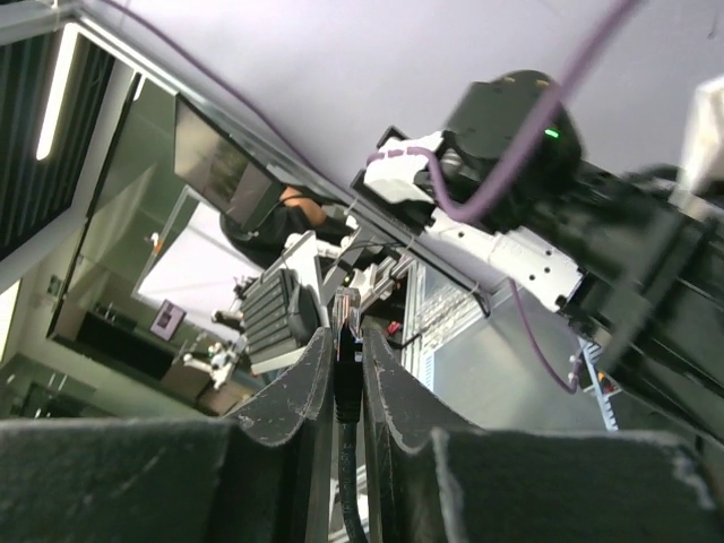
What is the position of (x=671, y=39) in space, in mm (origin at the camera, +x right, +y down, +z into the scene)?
(442, -337, 626)

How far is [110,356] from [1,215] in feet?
8.709

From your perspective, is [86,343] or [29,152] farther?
[86,343]

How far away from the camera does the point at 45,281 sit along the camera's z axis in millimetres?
4802

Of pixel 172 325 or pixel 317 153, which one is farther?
pixel 172 325

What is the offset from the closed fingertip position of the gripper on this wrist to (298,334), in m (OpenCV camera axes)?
(-0.097, 0.073, 0.552)

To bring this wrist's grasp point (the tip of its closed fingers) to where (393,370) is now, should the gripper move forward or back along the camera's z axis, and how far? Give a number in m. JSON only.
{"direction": "back", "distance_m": 0.046}

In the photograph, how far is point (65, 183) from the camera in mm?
3868

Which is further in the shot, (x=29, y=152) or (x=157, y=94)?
(x=157, y=94)

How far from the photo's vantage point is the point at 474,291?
3.030 feet

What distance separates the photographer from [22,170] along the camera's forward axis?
3.153 metres

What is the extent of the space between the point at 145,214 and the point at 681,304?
15.246ft

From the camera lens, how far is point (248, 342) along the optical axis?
1011mm

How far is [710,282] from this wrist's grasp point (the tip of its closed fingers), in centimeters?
16.8

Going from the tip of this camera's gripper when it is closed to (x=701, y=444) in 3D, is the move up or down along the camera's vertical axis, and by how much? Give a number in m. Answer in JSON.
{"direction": "down", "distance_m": 0.157}

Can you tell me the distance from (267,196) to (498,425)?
0.538 metres

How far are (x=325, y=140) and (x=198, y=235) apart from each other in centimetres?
323.3

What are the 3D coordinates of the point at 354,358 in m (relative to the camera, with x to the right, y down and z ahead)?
(-0.002, 0.024, 0.131)

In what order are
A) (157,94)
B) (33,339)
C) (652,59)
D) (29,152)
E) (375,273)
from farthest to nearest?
1. (33,339)
2. (157,94)
3. (29,152)
4. (375,273)
5. (652,59)

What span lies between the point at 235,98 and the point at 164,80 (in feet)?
0.383

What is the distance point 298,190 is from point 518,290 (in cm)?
47.4

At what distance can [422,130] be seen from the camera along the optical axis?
2.476ft

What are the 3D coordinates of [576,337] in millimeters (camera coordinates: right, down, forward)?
(335, 97, 688)

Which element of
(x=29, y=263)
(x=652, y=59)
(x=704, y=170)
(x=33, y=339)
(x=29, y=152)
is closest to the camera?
(x=704, y=170)

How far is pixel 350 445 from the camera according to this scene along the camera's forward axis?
13.2cm

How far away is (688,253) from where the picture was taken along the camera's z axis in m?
0.199

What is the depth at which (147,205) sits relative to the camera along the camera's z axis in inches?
164.35
